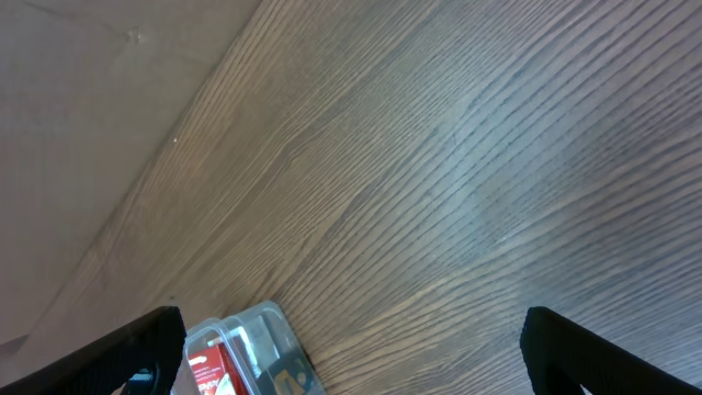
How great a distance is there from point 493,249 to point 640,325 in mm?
123

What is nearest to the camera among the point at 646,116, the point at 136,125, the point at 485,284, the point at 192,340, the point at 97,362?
the point at 97,362

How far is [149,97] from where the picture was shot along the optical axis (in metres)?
0.453

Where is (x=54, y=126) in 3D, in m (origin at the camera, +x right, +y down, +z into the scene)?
(-0.342, -0.081, 0.411)

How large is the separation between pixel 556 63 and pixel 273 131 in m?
0.301

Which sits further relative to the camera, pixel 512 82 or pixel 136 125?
pixel 136 125

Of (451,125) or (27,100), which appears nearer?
(451,125)

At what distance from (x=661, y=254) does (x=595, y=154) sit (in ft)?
0.297

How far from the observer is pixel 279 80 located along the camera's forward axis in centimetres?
42.3

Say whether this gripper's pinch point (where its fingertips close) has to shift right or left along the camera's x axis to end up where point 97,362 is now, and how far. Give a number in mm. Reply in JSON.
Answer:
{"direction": "left", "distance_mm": 47}

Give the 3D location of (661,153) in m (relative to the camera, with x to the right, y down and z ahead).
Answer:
(0.238, -0.033, 0.267)

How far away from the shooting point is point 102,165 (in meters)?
0.507

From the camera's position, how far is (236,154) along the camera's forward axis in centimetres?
46.6

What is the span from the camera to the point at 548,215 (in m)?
0.306

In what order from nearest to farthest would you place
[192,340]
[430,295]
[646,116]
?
[646,116]
[430,295]
[192,340]

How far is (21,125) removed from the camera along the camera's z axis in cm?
38.8

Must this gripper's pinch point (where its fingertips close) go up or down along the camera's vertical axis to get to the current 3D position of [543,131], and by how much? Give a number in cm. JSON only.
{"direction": "up", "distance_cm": 9.0}

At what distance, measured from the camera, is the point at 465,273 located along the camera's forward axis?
13.56 inches

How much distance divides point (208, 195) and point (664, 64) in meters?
0.499

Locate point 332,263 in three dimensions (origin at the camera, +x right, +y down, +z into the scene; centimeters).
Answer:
(-1.7, 7.9, 41.3)

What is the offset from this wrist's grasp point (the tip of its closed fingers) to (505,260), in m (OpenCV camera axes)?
(0.145, 0.025, 0.232)

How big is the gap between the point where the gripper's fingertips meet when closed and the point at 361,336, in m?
0.336

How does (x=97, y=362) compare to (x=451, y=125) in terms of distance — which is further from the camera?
(x=451, y=125)

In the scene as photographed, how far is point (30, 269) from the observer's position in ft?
2.033

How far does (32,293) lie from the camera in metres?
0.686

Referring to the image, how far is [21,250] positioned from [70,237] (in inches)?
2.53

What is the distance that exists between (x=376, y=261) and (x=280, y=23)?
29.6 centimetres
